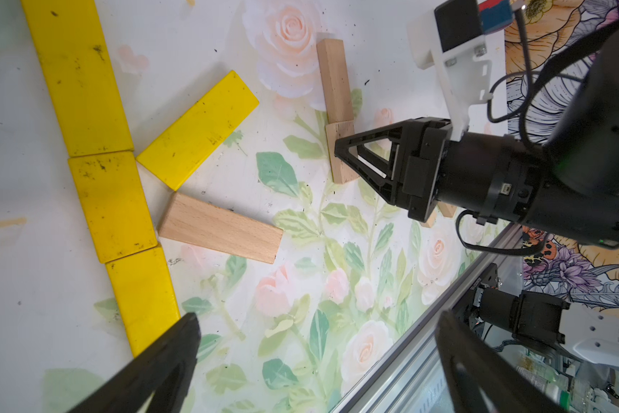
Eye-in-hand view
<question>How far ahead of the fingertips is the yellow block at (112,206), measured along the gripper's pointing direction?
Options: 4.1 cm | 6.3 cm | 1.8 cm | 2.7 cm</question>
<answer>6.3 cm</answer>
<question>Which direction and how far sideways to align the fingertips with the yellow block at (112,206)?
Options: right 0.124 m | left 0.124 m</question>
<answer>left 0.124 m</answer>
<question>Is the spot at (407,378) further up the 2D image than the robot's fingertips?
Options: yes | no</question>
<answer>no</answer>
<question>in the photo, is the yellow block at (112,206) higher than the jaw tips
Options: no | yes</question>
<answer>yes</answer>
